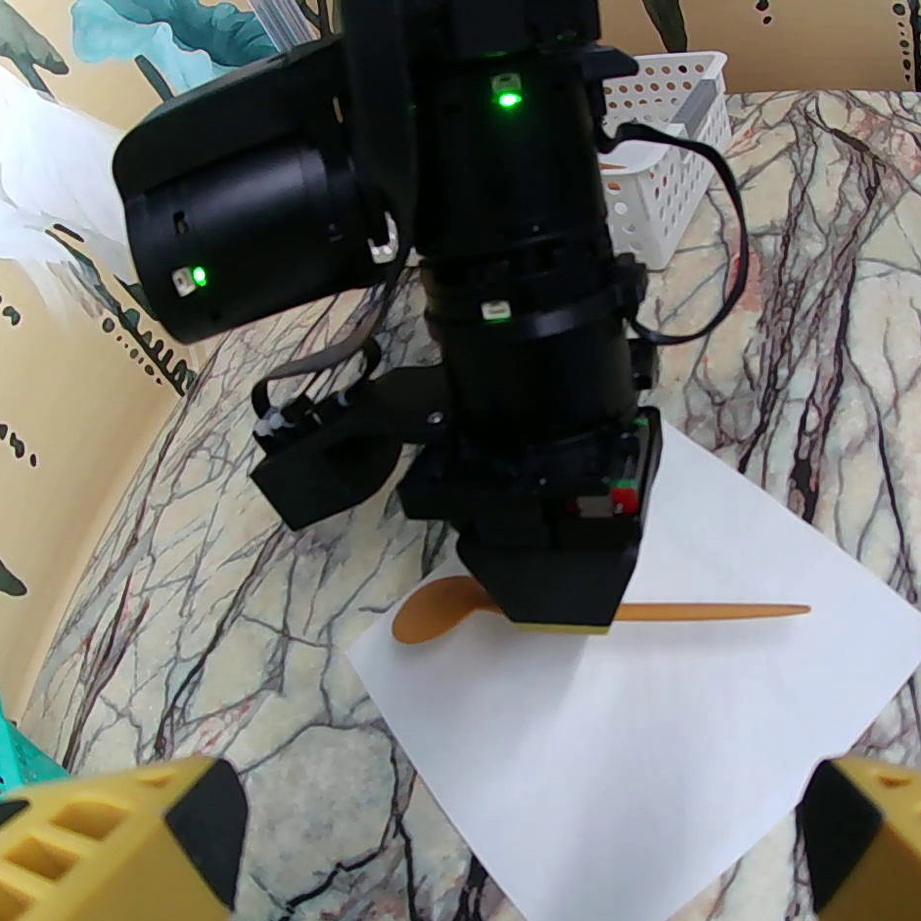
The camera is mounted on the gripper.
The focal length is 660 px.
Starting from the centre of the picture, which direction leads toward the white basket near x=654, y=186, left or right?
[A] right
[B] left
A
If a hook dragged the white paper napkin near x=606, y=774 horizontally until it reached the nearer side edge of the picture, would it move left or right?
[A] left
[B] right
B
